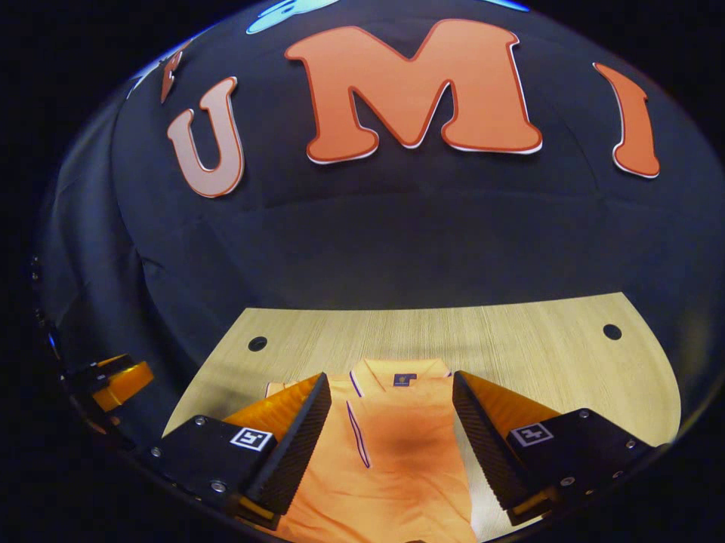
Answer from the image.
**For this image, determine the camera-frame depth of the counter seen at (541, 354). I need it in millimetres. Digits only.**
340

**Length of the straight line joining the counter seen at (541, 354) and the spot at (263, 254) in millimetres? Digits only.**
637

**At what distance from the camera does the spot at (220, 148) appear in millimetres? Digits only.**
361

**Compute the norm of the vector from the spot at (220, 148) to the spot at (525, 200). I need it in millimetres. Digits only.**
571

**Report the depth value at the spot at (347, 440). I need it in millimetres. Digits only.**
295

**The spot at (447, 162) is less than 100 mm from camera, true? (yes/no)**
No.

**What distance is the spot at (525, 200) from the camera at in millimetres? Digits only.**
314

